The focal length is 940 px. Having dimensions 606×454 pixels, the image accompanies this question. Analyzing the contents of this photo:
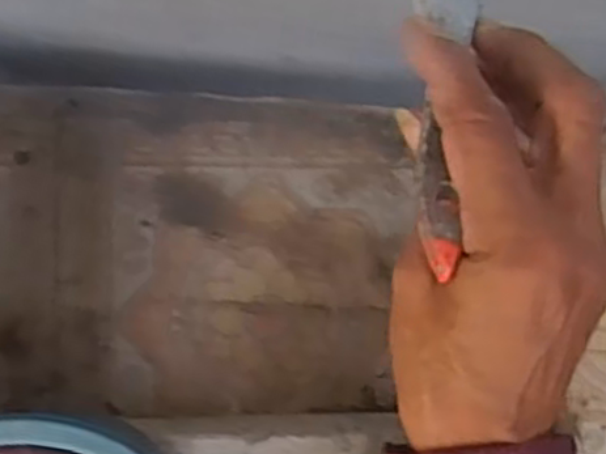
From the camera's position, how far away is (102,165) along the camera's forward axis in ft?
3.05

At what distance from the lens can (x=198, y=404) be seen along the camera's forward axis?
0.93 metres

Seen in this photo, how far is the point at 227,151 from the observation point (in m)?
0.94

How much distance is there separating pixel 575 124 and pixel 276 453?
1.917ft

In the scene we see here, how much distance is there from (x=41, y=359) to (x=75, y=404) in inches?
2.21

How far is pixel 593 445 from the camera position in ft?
3.26

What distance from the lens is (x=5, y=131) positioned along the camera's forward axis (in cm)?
93.3

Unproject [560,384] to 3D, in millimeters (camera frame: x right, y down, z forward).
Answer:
(83, 50, 299)

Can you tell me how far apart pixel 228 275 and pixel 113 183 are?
0.15m

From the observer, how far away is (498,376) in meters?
0.28

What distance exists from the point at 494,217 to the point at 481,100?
0.04 meters

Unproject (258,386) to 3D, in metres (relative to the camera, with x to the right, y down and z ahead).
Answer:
(-0.043, 0.154, 0.913)

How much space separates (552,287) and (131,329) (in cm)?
70.7

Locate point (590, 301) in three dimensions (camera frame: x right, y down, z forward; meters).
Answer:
(0.091, 0.024, 0.293)

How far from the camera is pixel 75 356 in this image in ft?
3.06

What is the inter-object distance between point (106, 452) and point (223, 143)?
0.42 meters

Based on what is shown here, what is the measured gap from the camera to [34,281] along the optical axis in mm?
925

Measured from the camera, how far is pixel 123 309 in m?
0.93
